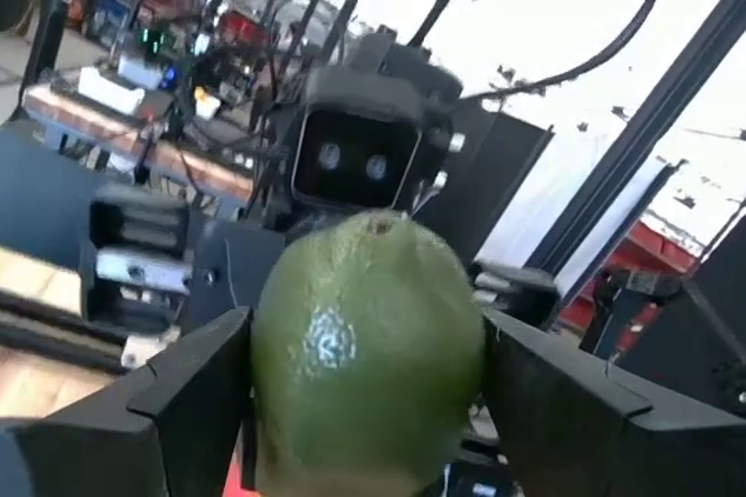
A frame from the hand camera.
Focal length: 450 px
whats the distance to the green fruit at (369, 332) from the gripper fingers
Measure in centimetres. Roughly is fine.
Right now, the green fruit at (369, 332) is 3 cm from the gripper tips.
